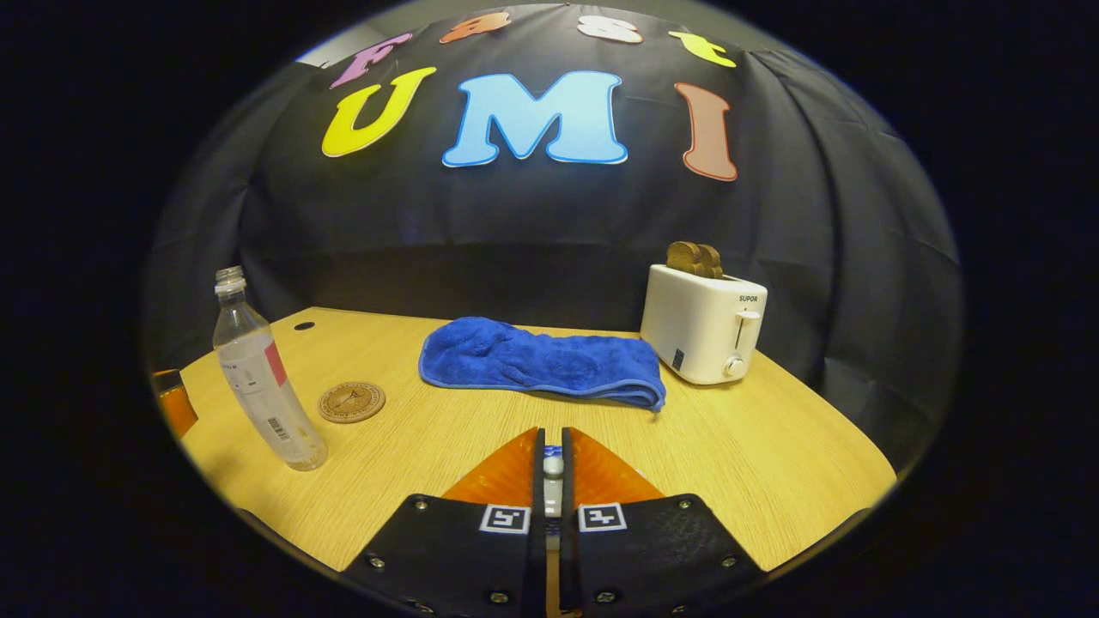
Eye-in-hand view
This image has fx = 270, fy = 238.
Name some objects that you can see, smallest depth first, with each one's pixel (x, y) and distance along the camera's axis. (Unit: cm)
1. orange object: [600, 475]; 9.4 cm
2. orange object: [504, 477]; 9.4 cm
3. round wooden coaster: [347, 402]; 24.7 cm
4. white toaster: [705, 330]; 31.7 cm
5. blue towel: [467, 352]; 38.2 cm

